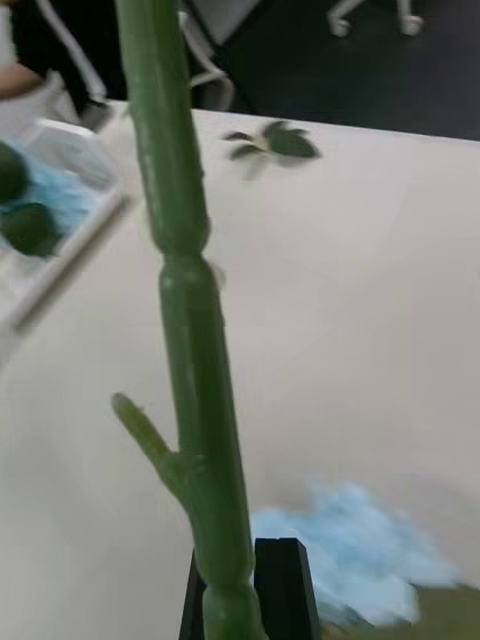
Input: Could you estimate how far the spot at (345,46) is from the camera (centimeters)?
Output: 213.6 centimeters
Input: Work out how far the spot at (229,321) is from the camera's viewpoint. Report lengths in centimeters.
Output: 50.7 centimeters
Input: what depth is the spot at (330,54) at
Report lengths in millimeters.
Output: 2164 millimeters
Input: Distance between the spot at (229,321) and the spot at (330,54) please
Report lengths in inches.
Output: 84.3 inches
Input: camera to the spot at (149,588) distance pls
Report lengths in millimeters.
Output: 391 millimeters
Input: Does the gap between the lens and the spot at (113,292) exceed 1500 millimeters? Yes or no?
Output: no
